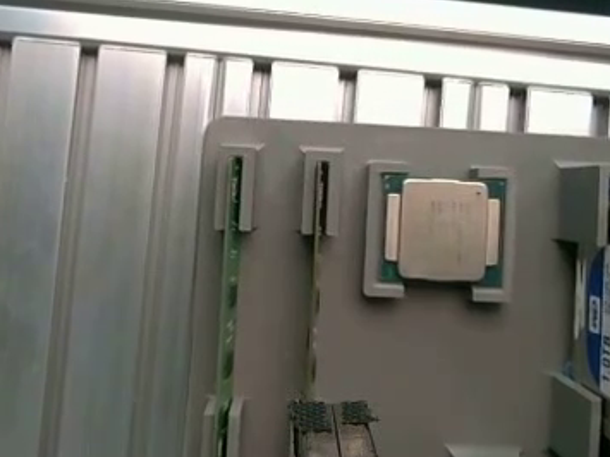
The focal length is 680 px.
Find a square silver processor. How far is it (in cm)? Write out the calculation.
Position in the image: (445, 213)
Edges: (440, 281), (446, 181)
Span in pixels = √((446 − 440)² + (281 − 181)²) = 100 px
Real span ≈ 4.2 cm
Depth = focal length × real span / span in pixels = 680 × 4.2 / 100 = 28.6 cm
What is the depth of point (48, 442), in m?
0.297
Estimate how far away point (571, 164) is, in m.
0.306
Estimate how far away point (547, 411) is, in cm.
30.1
